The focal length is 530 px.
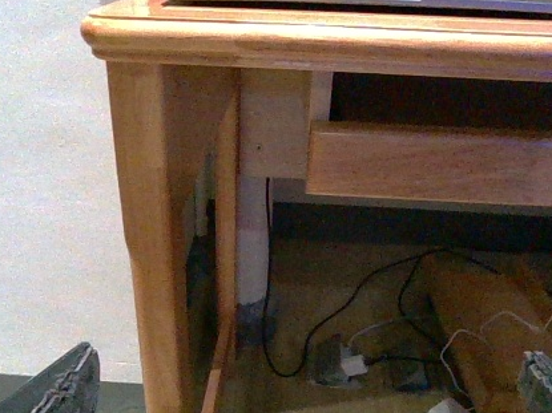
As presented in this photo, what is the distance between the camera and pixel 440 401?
1.088 metres

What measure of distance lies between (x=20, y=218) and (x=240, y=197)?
15.84 inches

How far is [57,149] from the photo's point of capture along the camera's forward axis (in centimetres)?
67.2

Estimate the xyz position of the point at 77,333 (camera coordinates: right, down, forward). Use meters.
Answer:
(-0.308, 0.198, 0.800)

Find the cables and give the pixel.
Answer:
[390,357]

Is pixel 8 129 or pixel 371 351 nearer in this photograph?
pixel 8 129

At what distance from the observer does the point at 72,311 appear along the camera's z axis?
0.783 metres

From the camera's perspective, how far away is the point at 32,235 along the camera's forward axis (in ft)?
2.391

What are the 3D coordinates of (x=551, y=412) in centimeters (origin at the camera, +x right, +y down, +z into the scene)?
(4.7, 3.5, 8.9)

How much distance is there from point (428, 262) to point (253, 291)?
0.518 metres

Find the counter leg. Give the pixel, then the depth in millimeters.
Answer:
(161, 327), 425 millimeters

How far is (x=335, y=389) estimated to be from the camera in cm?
110.8

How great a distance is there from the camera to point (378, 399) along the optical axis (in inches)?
42.90

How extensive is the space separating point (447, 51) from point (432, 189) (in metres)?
0.097

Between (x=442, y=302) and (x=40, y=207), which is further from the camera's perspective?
(x=442, y=302)

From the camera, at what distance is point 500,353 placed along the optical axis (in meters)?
1.066

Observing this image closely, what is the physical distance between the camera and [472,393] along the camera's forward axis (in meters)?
1.003

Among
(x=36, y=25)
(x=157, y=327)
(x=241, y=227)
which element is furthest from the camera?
(x=241, y=227)

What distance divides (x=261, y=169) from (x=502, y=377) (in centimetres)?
61.2
